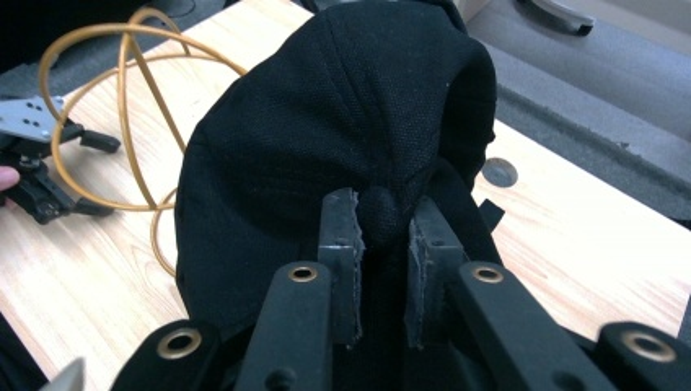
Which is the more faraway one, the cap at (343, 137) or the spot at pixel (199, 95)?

The spot at pixel (199, 95) sits farther back.

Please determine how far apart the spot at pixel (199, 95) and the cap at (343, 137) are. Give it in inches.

The distance is about 19.8 in.

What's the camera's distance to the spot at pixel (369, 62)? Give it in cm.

9.5 cm.

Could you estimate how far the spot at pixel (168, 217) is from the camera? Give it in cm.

42.9 cm from the camera.

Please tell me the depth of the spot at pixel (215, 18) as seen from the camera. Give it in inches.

Its depth is about 24.9 in.

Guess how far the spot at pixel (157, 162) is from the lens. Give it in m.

The spot at pixel (157, 162) sits about 0.470 m away.

